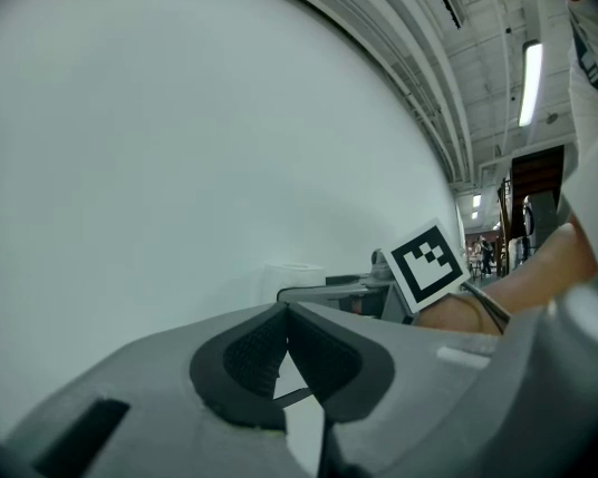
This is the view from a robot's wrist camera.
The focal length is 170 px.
Which sits in front relative to the camera, point column 340, row 194 or point column 181, row 246? Answer in JSON. Answer: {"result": "point column 181, row 246"}
I'm wondering how far point column 175, row 177 is from point column 301, row 211. Measure in cm. Answer in JSON. Answer: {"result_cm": 22.3}
Point column 401, row 134 vs point column 175, row 177, which is nearer the lens? Answer in JSON. Answer: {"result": "point column 175, row 177"}
From this vantage point, how far off is point column 301, row 211? Measure in cm. Answer in JSON. Answer: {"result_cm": 32.1}
Point column 214, row 147 — depth? Measure in cm. Answer in JSON. Answer: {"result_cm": 22.4}
Work out how far point column 200, row 250 is from the camera's viewpoint. Measure in cm. Answer in JSON. Answer: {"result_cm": 20.9}
